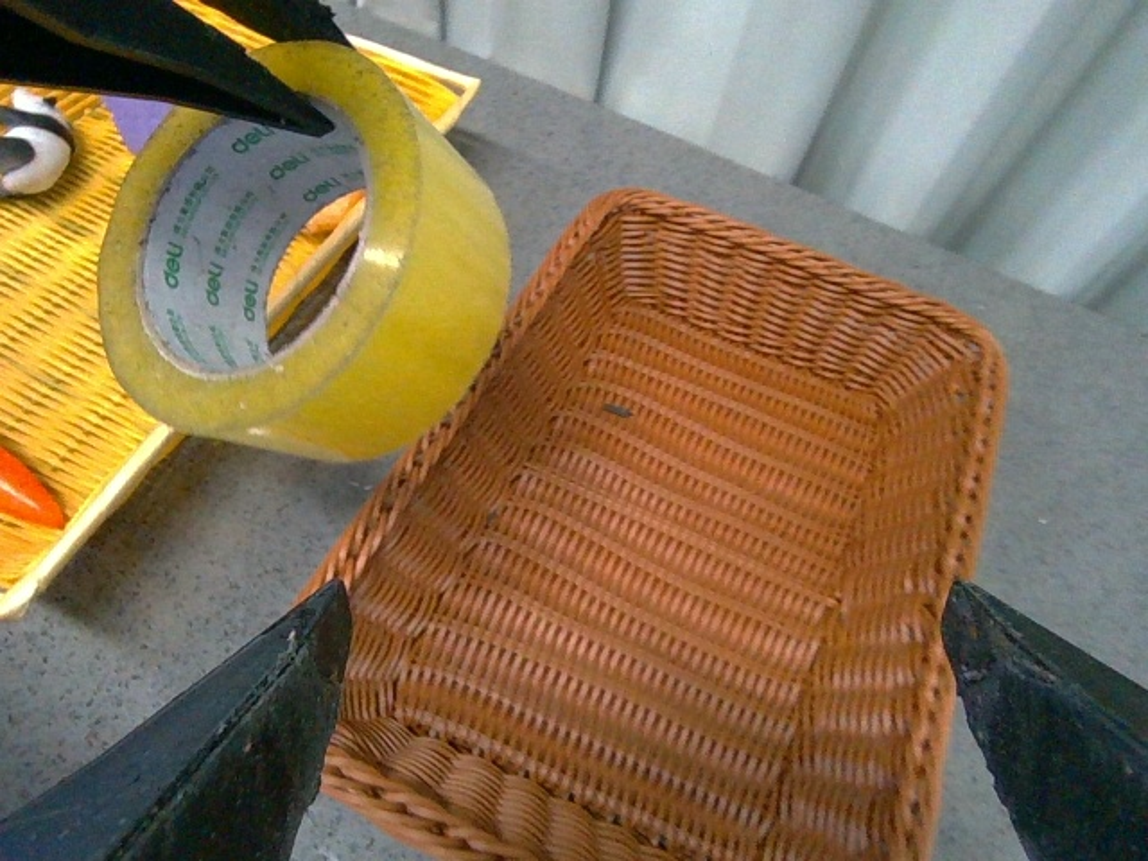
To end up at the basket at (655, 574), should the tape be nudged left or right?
Right

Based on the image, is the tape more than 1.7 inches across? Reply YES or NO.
YES

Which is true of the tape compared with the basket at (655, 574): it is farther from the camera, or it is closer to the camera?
Closer

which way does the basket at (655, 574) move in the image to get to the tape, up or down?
Up

